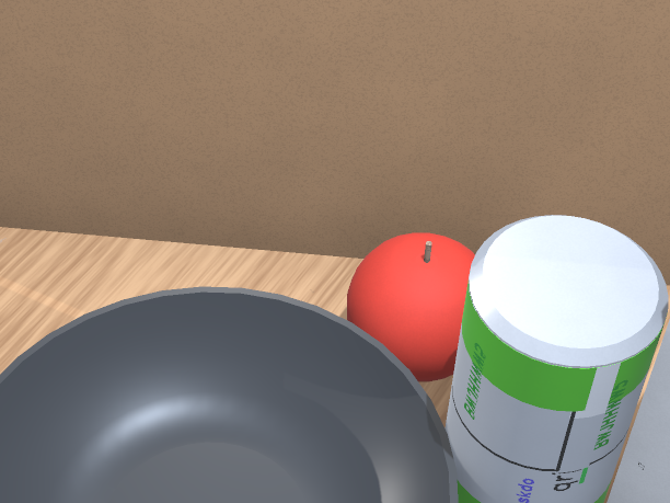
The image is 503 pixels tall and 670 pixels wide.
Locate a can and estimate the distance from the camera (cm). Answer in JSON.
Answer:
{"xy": [549, 375], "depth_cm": 41.0}

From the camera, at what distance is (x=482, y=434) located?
45.1 cm

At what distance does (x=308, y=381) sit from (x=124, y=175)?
0.413 feet

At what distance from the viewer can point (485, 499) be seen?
0.474 m

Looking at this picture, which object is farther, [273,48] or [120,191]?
[120,191]

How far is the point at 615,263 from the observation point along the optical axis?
42.9 cm

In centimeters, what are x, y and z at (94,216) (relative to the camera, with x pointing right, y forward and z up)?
(-10.9, 58.8, 1.6)

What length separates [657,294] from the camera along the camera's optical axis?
1.379 ft

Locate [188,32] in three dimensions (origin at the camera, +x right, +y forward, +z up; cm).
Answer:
(-5.7, 50.5, 8.5)

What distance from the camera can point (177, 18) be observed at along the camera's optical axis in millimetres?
500

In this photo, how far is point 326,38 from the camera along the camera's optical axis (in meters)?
0.501

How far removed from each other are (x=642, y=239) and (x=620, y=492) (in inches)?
5.14

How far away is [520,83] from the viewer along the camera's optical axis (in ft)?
1.666

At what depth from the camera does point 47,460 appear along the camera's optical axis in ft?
1.638

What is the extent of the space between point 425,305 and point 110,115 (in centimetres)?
15.5

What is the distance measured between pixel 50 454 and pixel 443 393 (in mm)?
161
